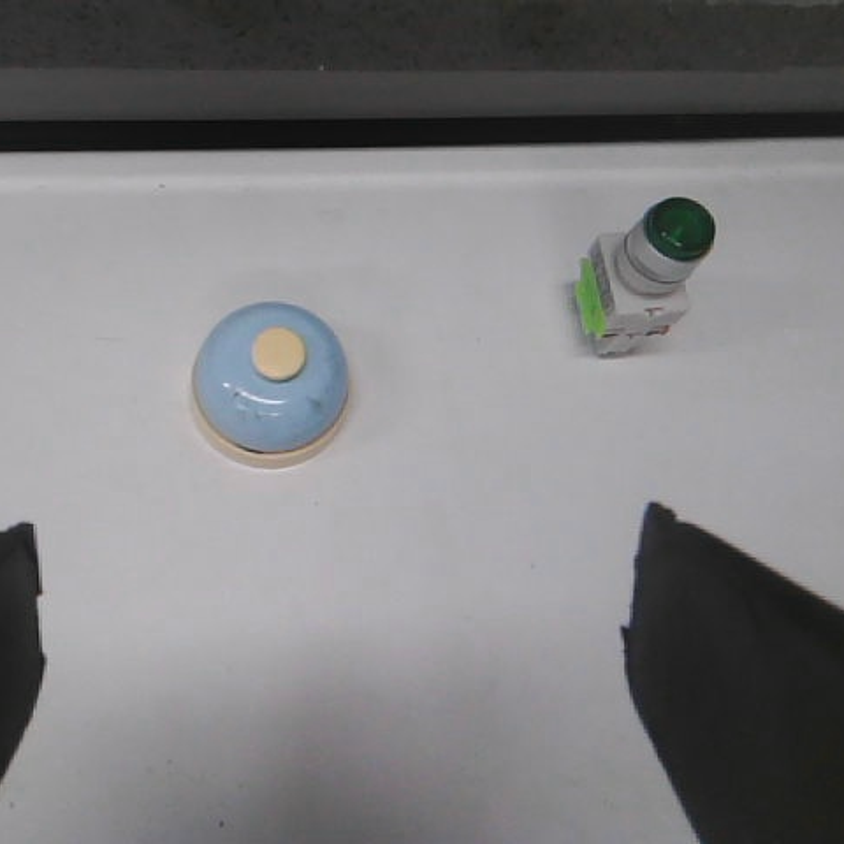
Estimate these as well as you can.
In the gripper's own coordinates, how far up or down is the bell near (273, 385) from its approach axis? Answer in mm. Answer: The up/down offset of the bell near (273, 385) from the tool axis, in the end effector's frame, is 32 millimeters down.
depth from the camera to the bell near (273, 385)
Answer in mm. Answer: The bell near (273, 385) lies at roughly 298 millimeters from the camera.
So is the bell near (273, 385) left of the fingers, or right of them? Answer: In this image, the bell near (273, 385) sits on the gripper's left.
